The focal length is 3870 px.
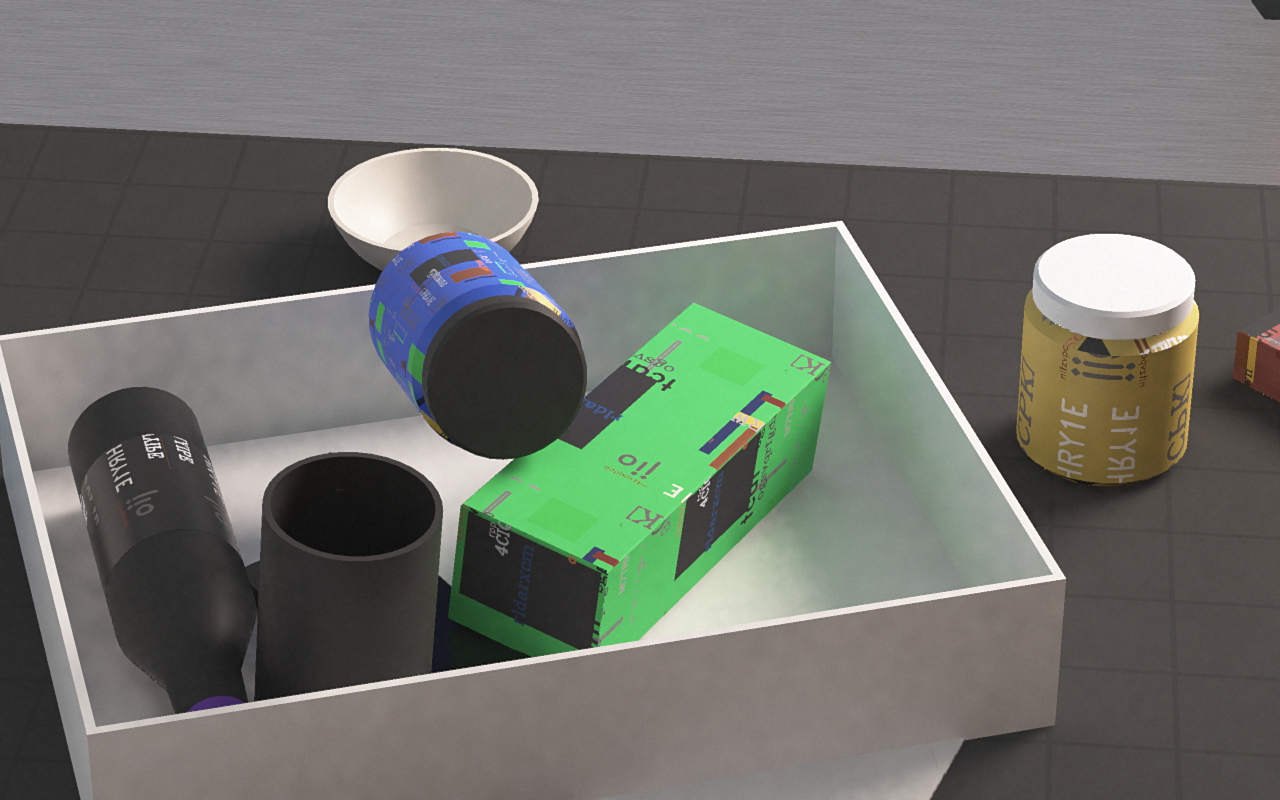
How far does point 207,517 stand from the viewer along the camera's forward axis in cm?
164.3

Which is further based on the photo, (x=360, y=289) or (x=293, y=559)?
(x=360, y=289)

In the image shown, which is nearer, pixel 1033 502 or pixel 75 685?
pixel 75 685

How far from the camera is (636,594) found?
64.33 inches

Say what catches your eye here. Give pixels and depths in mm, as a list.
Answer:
- box (639,489): 1642 mm
- bowl (430,200): 1963 mm

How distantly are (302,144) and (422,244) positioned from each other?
0.34 metres

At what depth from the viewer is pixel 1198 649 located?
1.66 meters

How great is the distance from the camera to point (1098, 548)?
172.7 cm

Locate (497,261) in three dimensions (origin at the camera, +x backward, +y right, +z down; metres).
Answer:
(-1.679, -0.062, -0.060)

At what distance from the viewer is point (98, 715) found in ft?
5.31

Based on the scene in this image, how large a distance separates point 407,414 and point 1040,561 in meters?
0.35

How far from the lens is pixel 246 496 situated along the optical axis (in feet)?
5.76

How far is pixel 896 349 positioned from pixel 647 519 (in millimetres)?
183

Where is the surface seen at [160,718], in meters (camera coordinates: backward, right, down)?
(-1.498, -0.185, 0.123)

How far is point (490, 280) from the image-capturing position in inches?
64.69

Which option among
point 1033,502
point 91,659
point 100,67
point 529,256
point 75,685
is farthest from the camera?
point 100,67

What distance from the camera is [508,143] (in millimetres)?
3691

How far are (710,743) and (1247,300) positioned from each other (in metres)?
0.47
